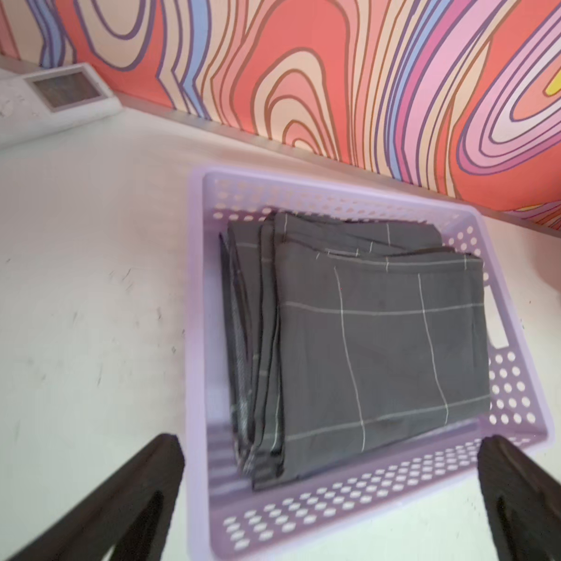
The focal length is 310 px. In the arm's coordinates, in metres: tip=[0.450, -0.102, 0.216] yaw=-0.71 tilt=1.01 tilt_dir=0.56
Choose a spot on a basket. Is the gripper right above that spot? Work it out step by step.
Basket: pixel (316, 511)
Going straight down, the gripper lands at: (223, 450)
Offset right in the image ~ 0.060 m
Offset up in the image ~ -0.035 m
Image right, in the arm's axes = (cos(yaw), sin(yaw)) = (cos(-0.71), sin(-0.71)) = (0.758, -0.652)
Image up, in the arm's axes = (-sin(yaw), cos(yaw)) = (0.652, 0.758)
Move = offset right * image right + offset up * image up = 0.060 * (0.758, -0.652) + (-0.035) * (0.652, 0.758) = (0.023, -0.066) m
Goal = tip + move = (0.450, -0.102) + (0.023, -0.066) = (0.473, -0.168) m
Distance to move = sqrt(0.023**2 + (-0.066)**2) = 0.070 m
Lined up (within 0.02 m)? 0.070 >= 0.02, so no
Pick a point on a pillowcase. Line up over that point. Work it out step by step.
Pillowcase: pixel (364, 341)
Going straight down, the gripper lands at: (223, 450)
Offset right in the image ~ 0.108 m
Offset up in the image ~ 0.085 m
Image right, in the arm's axes = (cos(yaw), sin(yaw)) = (cos(-0.71), sin(-0.71)) = (0.758, -0.652)
Image up, in the arm's axes = (-sin(yaw), cos(yaw)) = (0.652, 0.758)
Move = offset right * image right + offset up * image up = 0.108 * (0.758, -0.652) + 0.085 * (0.652, 0.758) = (0.137, -0.006) m
Goal = tip + move = (0.450, -0.102) + (0.137, -0.006) = (0.587, -0.108) m
Distance to move = sqrt(0.137**2 + (-0.006)**2) = 0.137 m
Lined up before the move (within 0.02 m)? 0.137 >= 0.02, so no
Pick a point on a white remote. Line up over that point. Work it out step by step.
White remote: pixel (1, 112)
Going straight down, the gripper lands at: (223, 450)
Offset right in the image ~ -0.218 m
Offset up in the image ~ 0.234 m
Image right, in the arm's axes = (cos(yaw), sin(yaw)) = (cos(-0.71), sin(-0.71)) = (0.758, -0.652)
Image up, in the arm's axes = (-sin(yaw), cos(yaw)) = (0.652, 0.758)
Move = offset right * image right + offset up * image up = -0.218 * (0.758, -0.652) + 0.234 * (0.652, 0.758) = (-0.013, 0.320) m
Goal = tip + move = (0.450, -0.102) + (-0.013, 0.320) = (0.437, 0.218) m
Distance to move = sqrt((-0.013)**2 + 0.320**2) = 0.320 m
Lined up before the move (within 0.02 m)? 0.320 >= 0.02, so no
